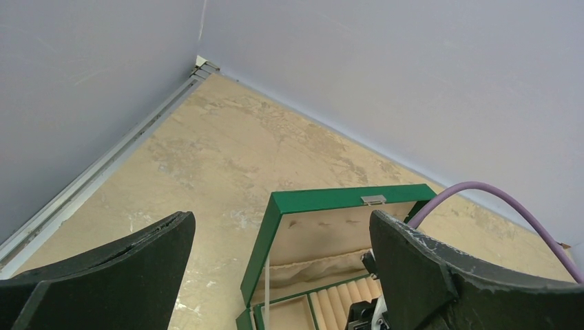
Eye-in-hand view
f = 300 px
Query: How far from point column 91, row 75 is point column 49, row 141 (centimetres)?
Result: 10.7
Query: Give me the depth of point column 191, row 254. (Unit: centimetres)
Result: 43.8
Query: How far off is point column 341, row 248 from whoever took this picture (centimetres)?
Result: 40.1
